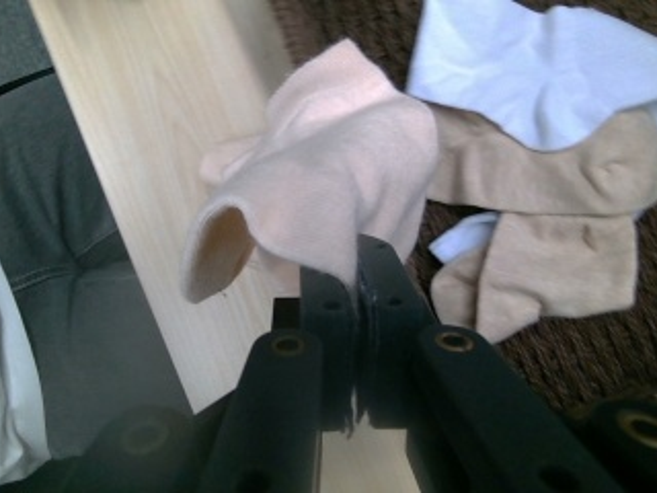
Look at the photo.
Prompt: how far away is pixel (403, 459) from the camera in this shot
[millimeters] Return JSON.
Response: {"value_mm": 313}

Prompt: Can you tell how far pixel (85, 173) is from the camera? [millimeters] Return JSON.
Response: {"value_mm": 415}

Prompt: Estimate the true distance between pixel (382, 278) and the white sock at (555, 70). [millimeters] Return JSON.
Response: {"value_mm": 251}

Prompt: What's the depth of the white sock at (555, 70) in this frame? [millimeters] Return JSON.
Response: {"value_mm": 278}

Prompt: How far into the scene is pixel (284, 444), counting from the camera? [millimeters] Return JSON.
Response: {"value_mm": 52}

